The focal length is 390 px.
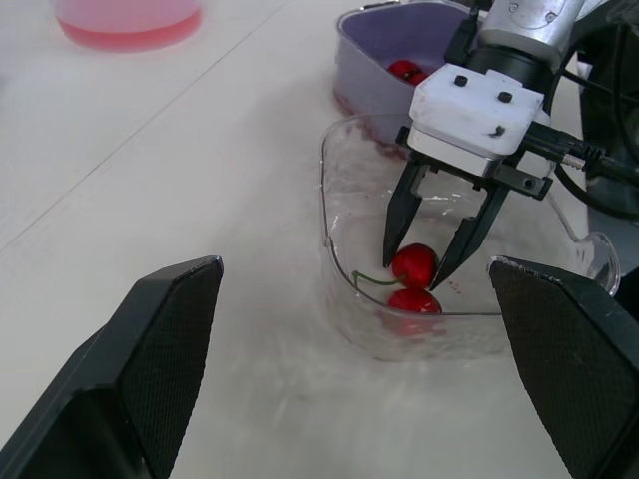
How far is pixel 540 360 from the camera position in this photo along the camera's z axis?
78 mm

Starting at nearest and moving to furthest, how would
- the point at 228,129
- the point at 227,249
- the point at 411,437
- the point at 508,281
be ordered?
the point at 508,281 → the point at 411,437 → the point at 227,249 → the point at 228,129

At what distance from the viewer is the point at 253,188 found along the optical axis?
307 mm

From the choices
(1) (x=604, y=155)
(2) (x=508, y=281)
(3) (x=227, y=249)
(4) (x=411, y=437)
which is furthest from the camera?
(3) (x=227, y=249)

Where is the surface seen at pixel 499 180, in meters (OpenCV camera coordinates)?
(0.085, -0.030, 0.184)

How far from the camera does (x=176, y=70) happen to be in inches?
16.25

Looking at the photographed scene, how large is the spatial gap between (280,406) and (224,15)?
0.491m

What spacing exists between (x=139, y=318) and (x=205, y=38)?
1.586ft

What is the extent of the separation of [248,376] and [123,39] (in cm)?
39.7

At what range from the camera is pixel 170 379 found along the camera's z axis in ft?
0.224

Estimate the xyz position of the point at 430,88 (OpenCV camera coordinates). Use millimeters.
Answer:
(44, -62, 155)

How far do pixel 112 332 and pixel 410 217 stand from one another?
0.683 ft

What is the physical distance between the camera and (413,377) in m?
0.226

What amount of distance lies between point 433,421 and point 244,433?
101mm

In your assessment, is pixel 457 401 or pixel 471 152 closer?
pixel 471 152

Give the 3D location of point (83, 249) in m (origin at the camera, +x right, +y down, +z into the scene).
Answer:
(-0.159, 0.004, 0.262)

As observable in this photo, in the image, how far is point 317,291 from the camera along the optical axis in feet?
0.829

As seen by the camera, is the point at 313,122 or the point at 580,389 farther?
the point at 313,122

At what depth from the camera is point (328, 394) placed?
216mm

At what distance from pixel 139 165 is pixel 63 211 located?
6.6 centimetres

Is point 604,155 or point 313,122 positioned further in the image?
point 313,122

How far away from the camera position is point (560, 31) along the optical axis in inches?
7.13

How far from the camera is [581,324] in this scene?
0.217 feet
